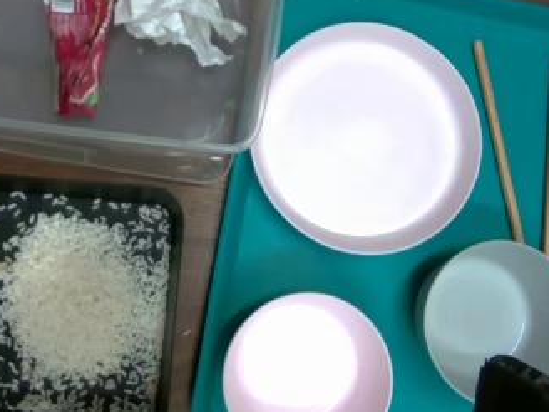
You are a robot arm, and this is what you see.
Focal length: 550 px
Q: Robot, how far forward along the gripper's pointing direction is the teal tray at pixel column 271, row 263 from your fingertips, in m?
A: 0.294 metres.
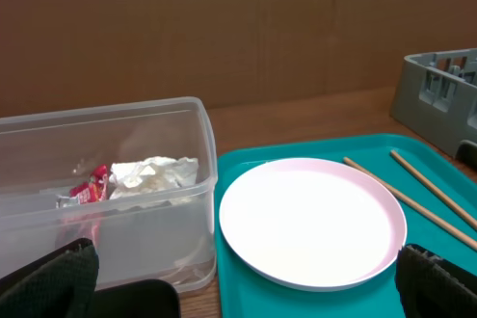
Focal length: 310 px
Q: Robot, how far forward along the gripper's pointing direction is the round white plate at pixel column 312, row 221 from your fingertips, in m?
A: 0.195 metres.
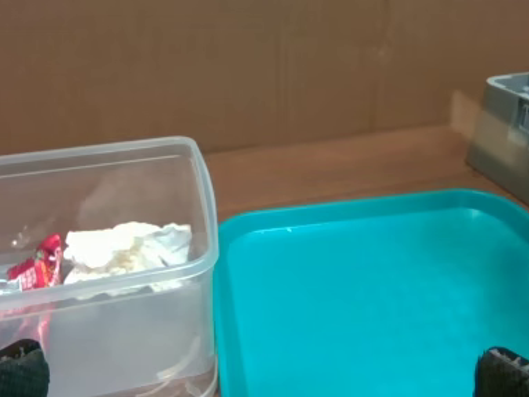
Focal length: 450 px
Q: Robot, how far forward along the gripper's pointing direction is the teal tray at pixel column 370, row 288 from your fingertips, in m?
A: 0.227 metres.
